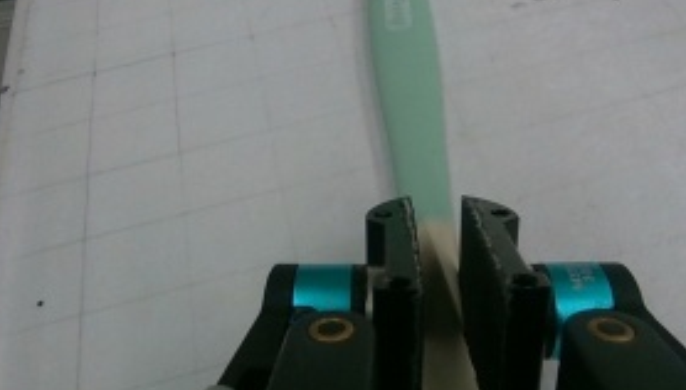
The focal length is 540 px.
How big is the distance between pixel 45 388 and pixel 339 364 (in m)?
0.081

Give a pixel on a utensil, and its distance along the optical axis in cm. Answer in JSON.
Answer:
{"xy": [410, 87], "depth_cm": 14.0}

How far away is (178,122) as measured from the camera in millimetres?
150

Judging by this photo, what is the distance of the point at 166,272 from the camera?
4.84 inches

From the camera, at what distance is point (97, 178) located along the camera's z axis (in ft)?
0.467

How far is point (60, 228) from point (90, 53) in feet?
0.213

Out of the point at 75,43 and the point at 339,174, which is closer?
the point at 339,174

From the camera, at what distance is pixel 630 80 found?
138mm

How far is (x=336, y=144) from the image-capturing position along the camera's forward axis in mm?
138

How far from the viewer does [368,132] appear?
13.9 cm

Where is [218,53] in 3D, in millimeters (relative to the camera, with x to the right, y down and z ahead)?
(-37, -42, 165)

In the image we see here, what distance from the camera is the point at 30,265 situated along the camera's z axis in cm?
12.9

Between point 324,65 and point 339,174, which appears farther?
point 324,65

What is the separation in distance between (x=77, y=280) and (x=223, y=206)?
0.119 feet

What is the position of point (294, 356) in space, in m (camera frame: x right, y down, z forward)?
(-0.006, 0.019, 0.063)

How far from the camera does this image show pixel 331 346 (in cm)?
6.4

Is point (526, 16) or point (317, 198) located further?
point (526, 16)

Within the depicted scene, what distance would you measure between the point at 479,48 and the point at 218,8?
3.32 inches
